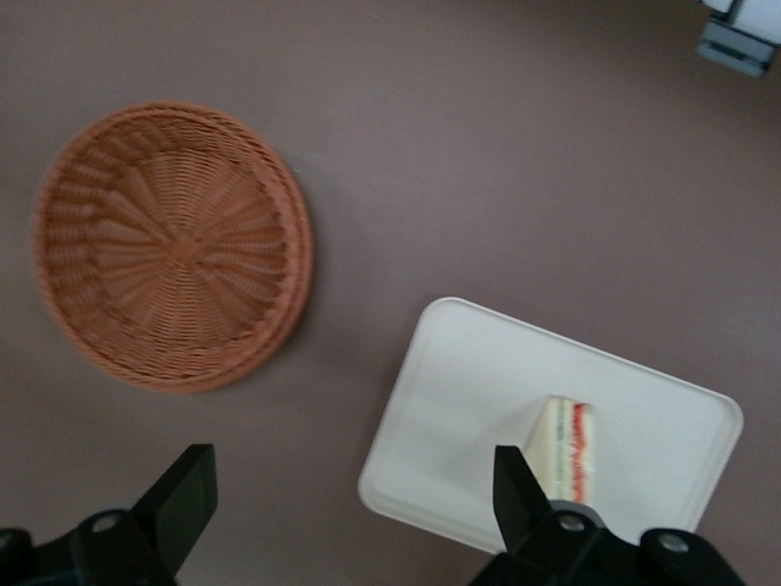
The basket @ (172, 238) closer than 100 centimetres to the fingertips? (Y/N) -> Y
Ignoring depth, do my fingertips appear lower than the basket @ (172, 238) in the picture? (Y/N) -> Y
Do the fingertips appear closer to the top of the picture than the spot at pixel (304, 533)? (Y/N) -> Y
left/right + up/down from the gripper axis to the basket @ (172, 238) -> 22.8 centimetres left, 5.9 centimetres up
